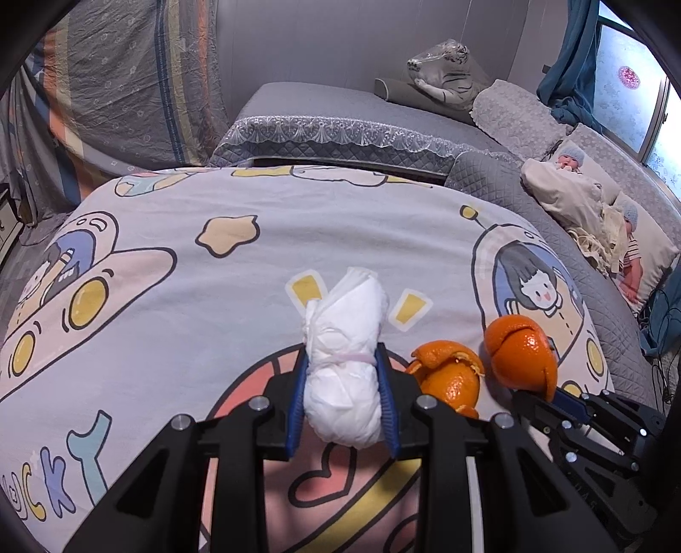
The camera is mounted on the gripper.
(1) If this photo were flipped horizontally, which side of the curled orange peel would the rolled white diaper appear on, left or right? Return JSON.
Solution: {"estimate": "right"}
(2) Viewed in portrait after a clockwise quarter-turn, does the curled orange peel lie toward the top or bottom? Return JSON.
Solution: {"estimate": "bottom"}
